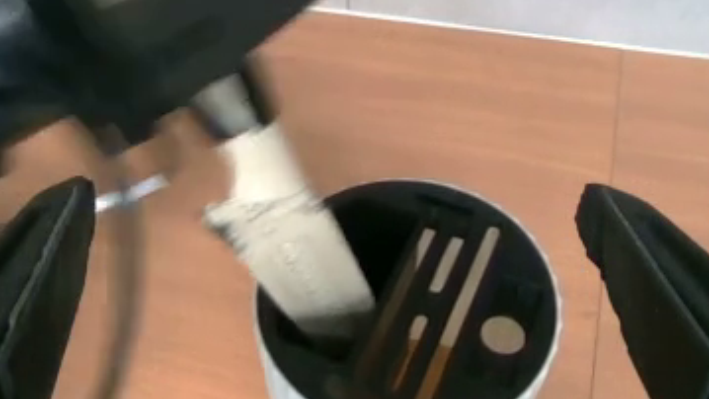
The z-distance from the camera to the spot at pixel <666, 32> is 69 centimeters.
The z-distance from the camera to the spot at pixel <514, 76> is 72 centimeters.
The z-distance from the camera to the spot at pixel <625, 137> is 68 centimeters.
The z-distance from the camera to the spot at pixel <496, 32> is 75 centimeters.
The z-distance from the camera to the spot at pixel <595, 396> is 49 centimeters.
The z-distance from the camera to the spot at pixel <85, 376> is 50 centimeters.
